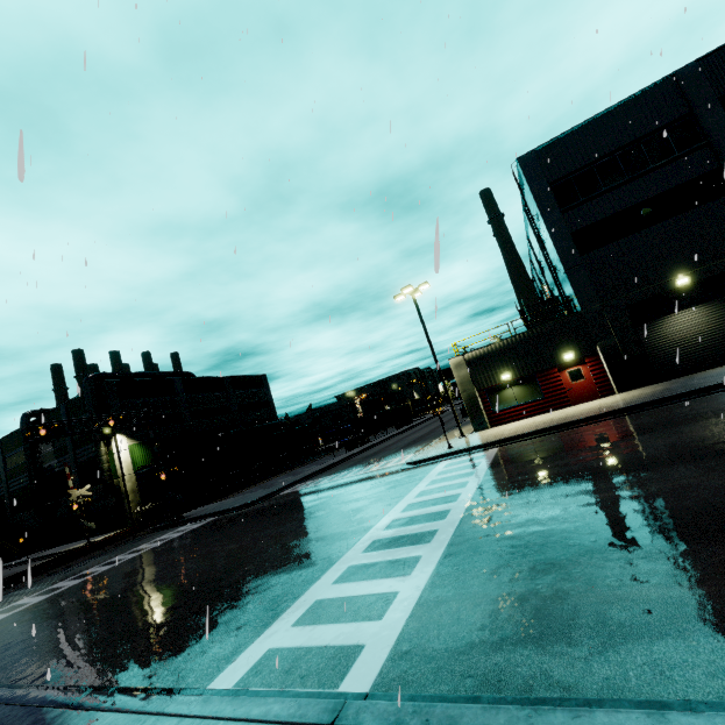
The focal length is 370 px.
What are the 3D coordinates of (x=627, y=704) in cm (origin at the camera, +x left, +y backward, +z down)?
(-228, -320, 295)

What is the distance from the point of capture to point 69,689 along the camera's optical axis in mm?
6863

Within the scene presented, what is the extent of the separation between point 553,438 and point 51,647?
57.6ft

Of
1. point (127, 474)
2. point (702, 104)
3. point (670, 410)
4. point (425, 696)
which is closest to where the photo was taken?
point (425, 696)

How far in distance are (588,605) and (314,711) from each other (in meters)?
3.50

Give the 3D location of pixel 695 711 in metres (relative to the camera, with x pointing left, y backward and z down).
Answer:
(-2.65, -2.97, 2.79)

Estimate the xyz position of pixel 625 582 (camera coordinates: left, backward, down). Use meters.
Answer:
(-3.48, -4.91, 2.91)

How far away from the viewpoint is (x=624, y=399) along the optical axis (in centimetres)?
1771

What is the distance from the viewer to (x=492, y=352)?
23177 mm

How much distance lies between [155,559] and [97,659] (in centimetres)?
1039

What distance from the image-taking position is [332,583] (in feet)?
26.2

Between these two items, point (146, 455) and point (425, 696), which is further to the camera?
point (146, 455)

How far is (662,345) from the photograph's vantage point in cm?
1975

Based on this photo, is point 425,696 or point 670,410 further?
point 670,410

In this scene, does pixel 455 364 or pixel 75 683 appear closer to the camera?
pixel 75 683

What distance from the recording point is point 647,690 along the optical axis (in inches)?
132

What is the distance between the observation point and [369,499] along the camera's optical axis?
15.1m

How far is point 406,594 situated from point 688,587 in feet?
13.0

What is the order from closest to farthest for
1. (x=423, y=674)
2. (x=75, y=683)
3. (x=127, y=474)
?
1. (x=423, y=674)
2. (x=75, y=683)
3. (x=127, y=474)

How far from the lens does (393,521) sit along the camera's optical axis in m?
11.0

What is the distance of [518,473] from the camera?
39.1ft

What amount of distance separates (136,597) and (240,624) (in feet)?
22.3

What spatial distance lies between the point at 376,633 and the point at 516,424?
706 inches
